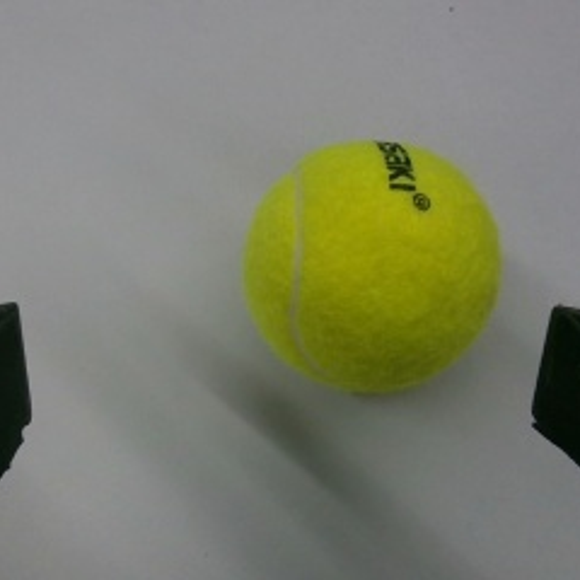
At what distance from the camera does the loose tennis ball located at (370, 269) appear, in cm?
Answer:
Maybe 11.0 cm.
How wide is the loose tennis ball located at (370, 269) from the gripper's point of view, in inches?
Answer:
2.4 in or so.
